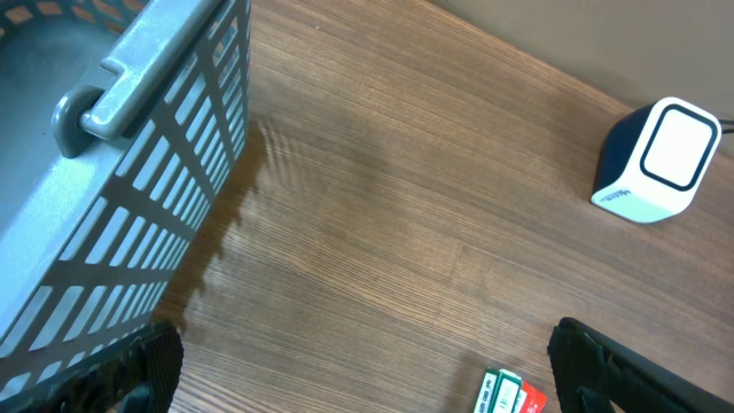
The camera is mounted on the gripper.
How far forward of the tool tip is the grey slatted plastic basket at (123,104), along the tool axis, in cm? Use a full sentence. The grey slatted plastic basket at (123,104) lies ahead of the gripper tips, along the gripper axis, by 4.7 cm.
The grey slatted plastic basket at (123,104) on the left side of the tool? Yes
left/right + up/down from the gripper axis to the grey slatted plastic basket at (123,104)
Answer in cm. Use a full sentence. To line the gripper up with the grey slatted plastic basket at (123,104) in its own frame, it should move 7.5 cm to the left and 5.0 cm up.
